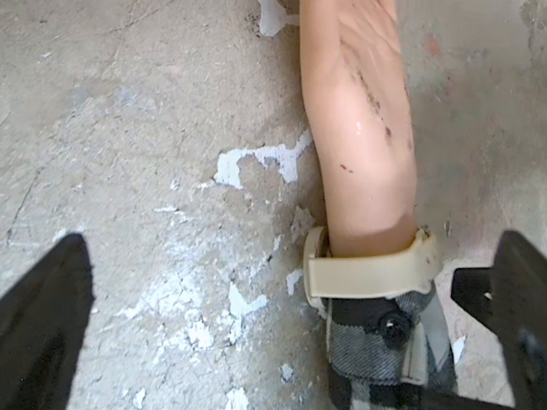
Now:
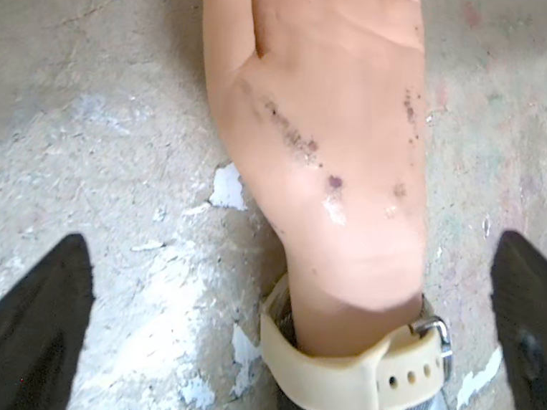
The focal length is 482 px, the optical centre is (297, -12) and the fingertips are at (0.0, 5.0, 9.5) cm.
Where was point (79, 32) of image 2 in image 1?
[121, 39]
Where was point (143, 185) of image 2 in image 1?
[163, 160]
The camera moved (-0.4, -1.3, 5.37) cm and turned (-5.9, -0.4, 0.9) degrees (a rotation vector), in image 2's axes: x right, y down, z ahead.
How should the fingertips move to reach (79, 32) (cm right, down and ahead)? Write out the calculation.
Match in image 1: (121, 39)
Lens distortion: small
Corrected for the turn = (121, 39) rotated by (5.9, 0.4, -0.9) degrees = (126, -8)
Disparity in x = 126 − 79 = 47 px
Pixels from centre = 126 − 297 = -171 px
Depth = (focal length × move right − pixels from centre × move ahead) ÷ disparity = (482 × (-0.4) − (-171) × 5.37) ÷ 47 = (-192.8 − (-918.27)) ÷ 47 = 725.47 ÷ 47 = 15.4 cm
Right of the camera = (x − centre x) × depth ÷ focal length = (79 − 297) × 15.4 ÷ 482 = -7.0 cm
Down from the camera = (y − centre y) × depth ÷ focal length = (32 − (-12)) × 15.4 ÷ 482 = 1.4 cm
Offset = (right, down, depth) − fingertips = (-7.0, 1.4, 15.4) − (0.0, 5.0, 9.5) = (-7.0, -3.6, 5.9) cm
Would closing now pinch that exact spot? no
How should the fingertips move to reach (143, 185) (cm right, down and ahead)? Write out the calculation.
Match in image 1: (163, 160)
Lens distortion: small
Corrected for the turn = (163, 160) rotated by (5.9, 0.4, -0.9) degrees = (173, 108)
Disparity in y = 108 − 185 = -77 px
Pixels from centre = 108 − (-12) = 120 px
Depth = (focal length × move down − pixels from centre × move ahead) ÷ disparity = (482 × (-1.3) − 120 × 5.37) ÷ (-77) = (-626.6 − 644.4) ÷ (-77) = -1271 ÷ (-77) = 16.5 cm
Right of the camera ≈ -5.3 cm
Down from the camera ≈ 6.3 cm
Offset = (right, down, depth) − fingertips = (-5.3, 6.3, 16.5) − (0.0, 5.0, 9.5) = (-5.3, 1.3, 7.0) cm
Would closing now pinch that exact spot? no
